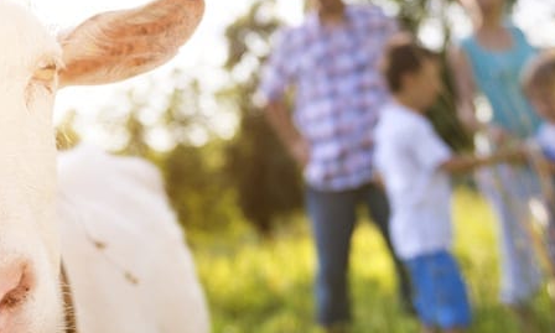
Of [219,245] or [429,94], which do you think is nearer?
[429,94]

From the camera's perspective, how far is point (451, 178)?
397cm

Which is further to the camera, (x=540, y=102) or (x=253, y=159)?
(x=253, y=159)

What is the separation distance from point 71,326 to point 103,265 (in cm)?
49

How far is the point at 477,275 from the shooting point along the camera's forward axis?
4385 mm

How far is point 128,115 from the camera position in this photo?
1338 centimetres

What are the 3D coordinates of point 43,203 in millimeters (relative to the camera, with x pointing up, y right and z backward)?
(-73, -460, -1377)

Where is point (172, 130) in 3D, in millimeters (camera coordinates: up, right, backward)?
(991, -2911, -19726)

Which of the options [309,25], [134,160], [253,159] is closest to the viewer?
[134,160]

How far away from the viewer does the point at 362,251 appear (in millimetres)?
9406

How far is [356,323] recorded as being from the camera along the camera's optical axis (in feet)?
17.6

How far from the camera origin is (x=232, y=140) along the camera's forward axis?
26634mm

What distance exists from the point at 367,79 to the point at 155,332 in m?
2.57

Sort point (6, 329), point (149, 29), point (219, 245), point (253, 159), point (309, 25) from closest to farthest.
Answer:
point (6, 329)
point (149, 29)
point (309, 25)
point (219, 245)
point (253, 159)

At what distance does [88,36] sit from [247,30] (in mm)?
13750

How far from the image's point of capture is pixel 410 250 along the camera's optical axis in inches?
146

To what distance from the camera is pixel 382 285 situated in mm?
6767

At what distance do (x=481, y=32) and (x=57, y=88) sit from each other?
10.5ft

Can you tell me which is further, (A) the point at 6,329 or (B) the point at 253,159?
(B) the point at 253,159

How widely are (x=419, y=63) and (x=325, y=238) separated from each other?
1300mm

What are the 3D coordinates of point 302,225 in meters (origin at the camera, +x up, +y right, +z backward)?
(-1.14, 0.46, -13.91)

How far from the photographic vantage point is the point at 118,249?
7.77ft

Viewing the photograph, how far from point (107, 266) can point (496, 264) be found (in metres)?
5.37
